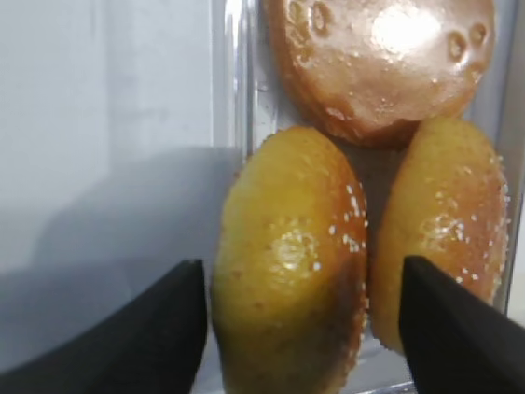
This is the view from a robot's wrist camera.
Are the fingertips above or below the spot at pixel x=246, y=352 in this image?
above
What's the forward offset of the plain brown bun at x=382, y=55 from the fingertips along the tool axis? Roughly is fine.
about 8 centimetres
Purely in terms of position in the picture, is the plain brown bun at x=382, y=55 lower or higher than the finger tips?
higher
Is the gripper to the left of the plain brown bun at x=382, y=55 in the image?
yes
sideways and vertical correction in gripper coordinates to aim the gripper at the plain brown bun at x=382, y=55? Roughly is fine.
right by 3 centimetres, then up by 6 centimetres
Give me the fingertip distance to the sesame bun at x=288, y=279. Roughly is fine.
about 2 centimetres
